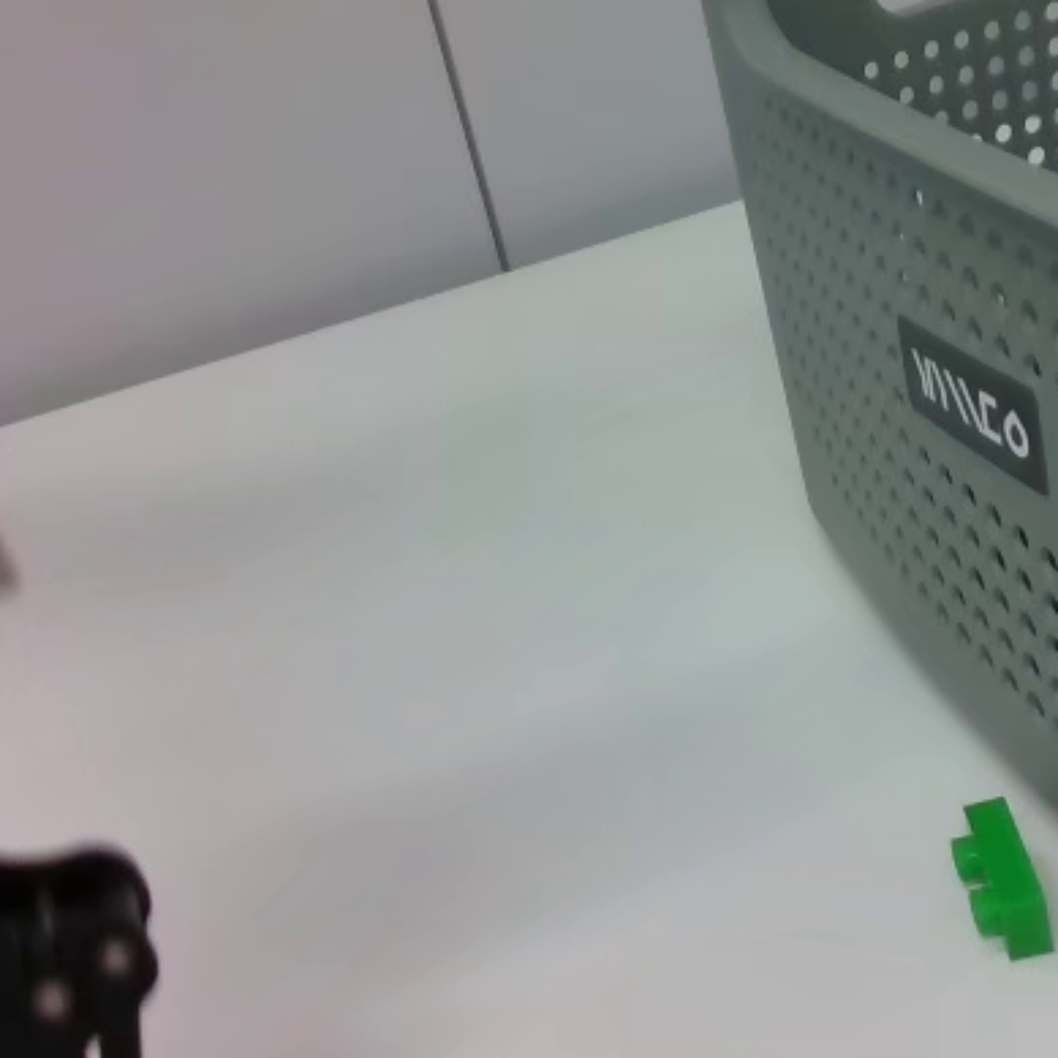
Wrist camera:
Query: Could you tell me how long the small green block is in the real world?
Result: It's about 1.3 in long.
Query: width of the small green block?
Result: I'd put it at 0.5 in.
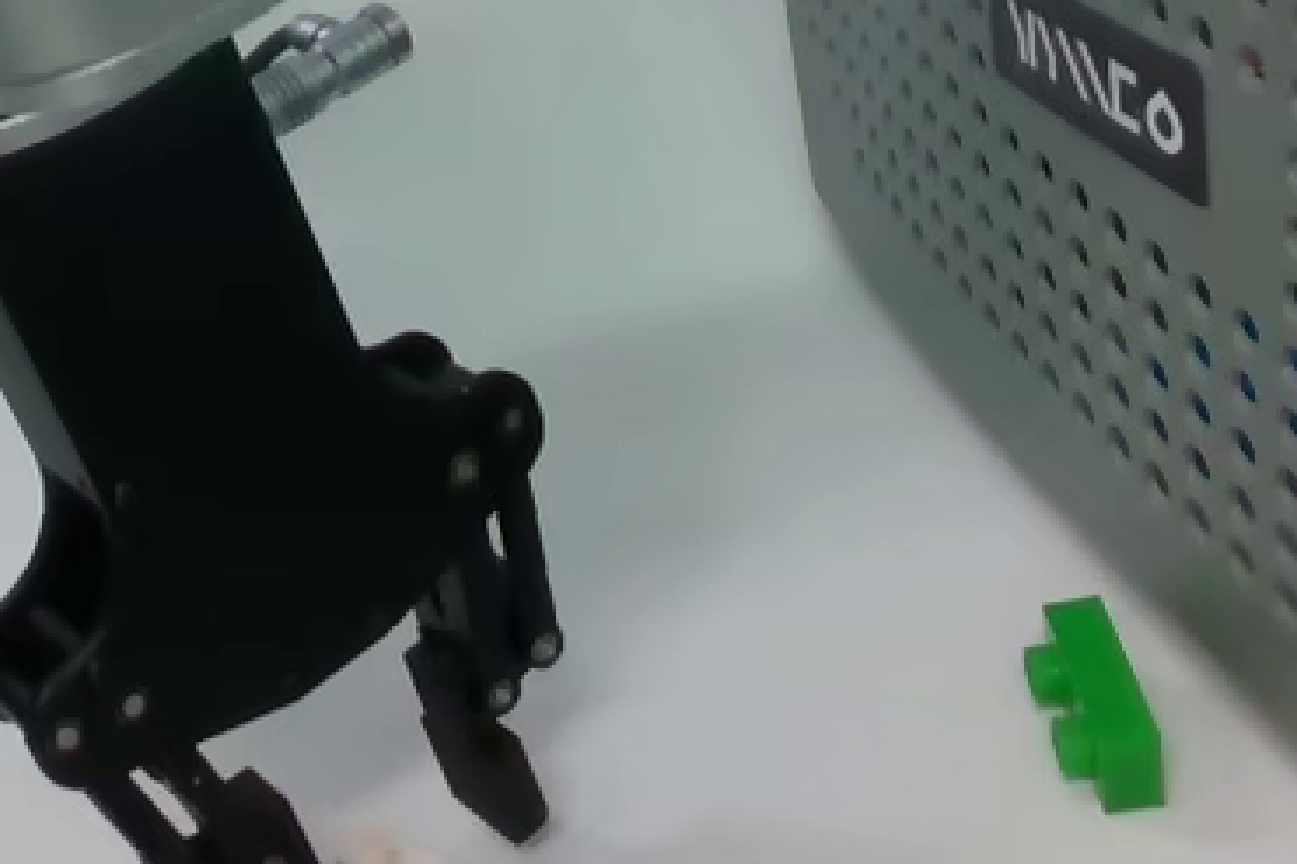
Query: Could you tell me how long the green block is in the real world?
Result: It's about 1.3 in long.
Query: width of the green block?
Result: I'd put it at 0.5 in.
